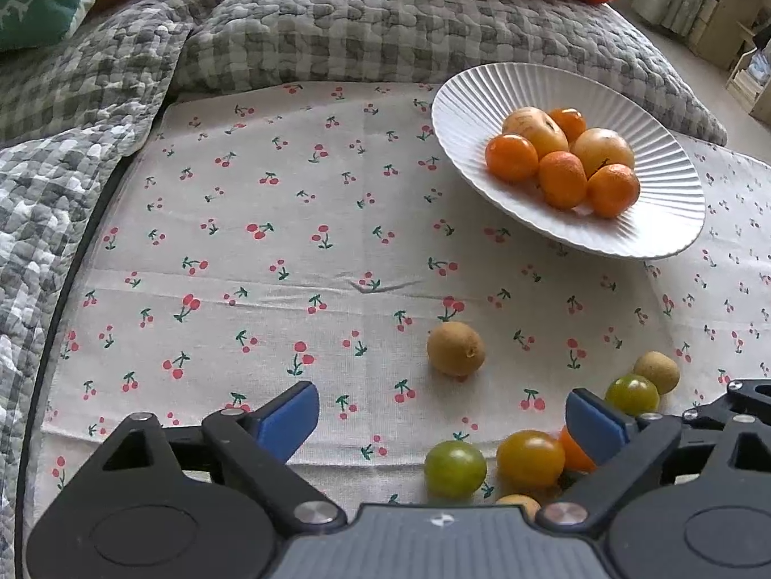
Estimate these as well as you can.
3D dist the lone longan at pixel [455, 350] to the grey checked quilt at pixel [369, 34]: 283 mm
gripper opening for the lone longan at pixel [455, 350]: 30 mm
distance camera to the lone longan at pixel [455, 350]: 205 mm
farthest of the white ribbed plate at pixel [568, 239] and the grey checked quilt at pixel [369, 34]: the grey checked quilt
